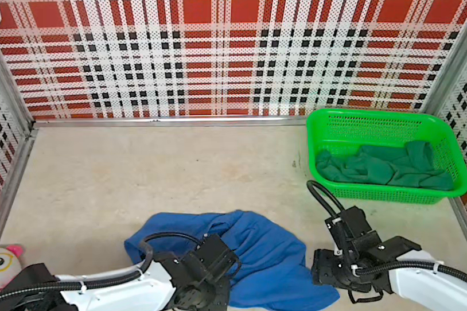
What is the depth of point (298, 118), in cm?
128.9
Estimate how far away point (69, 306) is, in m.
0.468
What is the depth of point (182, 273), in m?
0.664
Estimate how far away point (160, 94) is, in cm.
123.0
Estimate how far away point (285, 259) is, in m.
0.935
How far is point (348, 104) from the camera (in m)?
1.254
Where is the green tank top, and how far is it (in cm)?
(411, 165), 110.9 cm
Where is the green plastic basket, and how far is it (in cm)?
(396, 157), 112.0 cm
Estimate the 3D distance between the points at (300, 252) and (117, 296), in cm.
53.5
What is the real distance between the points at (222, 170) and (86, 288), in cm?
67.4
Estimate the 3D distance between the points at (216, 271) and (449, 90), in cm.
86.4
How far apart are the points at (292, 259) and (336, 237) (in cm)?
23.2
